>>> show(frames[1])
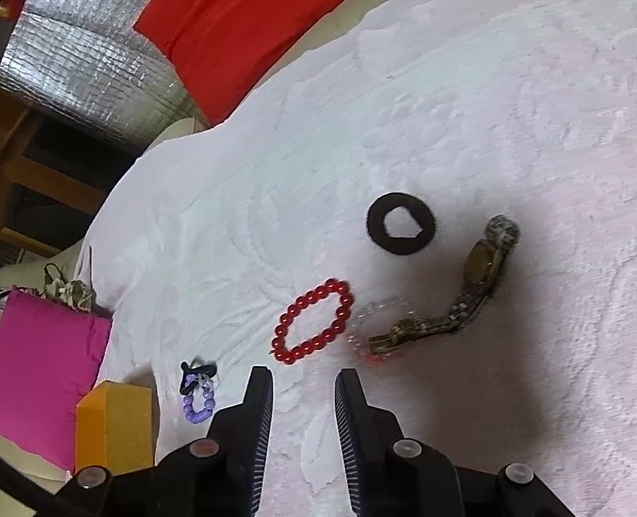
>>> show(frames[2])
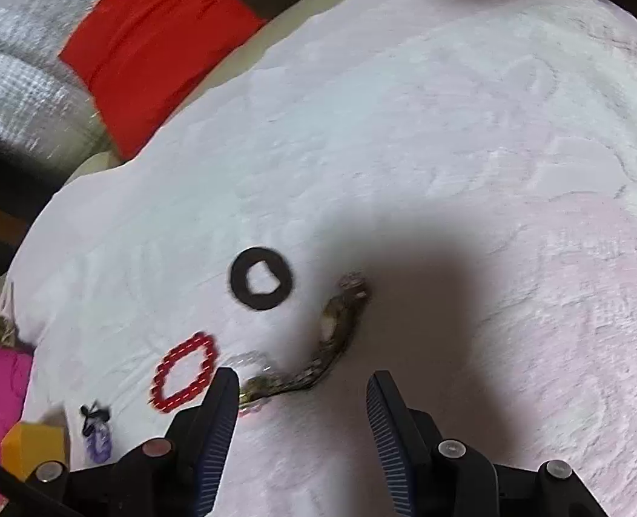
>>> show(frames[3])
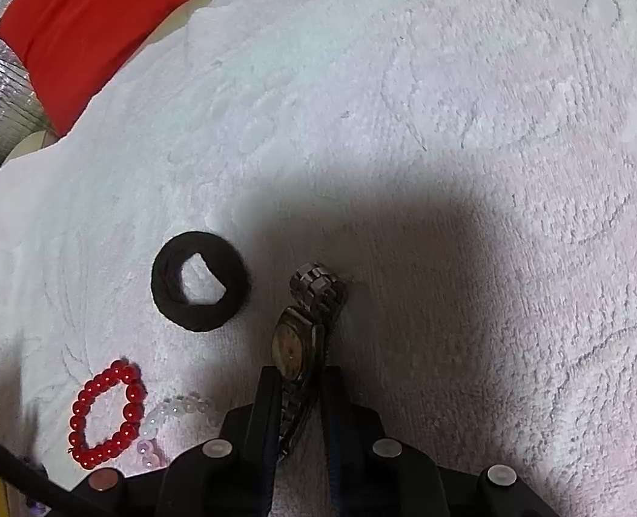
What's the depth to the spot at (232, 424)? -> 8.8 cm
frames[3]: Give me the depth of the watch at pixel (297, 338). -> 11.7 cm
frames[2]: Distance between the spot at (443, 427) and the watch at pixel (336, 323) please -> 8.1 cm
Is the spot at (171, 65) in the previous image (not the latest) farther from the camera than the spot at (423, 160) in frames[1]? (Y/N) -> Y
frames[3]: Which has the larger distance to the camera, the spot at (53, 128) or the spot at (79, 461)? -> the spot at (53, 128)
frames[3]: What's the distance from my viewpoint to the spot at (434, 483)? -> 6.3 cm
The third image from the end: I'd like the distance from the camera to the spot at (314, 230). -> 30.0 cm
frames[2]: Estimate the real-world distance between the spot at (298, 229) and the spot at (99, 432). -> 28.4 cm
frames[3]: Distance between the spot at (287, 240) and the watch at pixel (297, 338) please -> 4.0 cm
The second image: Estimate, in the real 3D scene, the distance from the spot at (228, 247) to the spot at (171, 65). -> 53.4 cm
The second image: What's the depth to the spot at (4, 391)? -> 54.2 cm
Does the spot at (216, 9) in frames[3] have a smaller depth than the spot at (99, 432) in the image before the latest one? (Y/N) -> Y
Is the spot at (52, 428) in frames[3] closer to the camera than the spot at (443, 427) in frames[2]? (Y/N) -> N
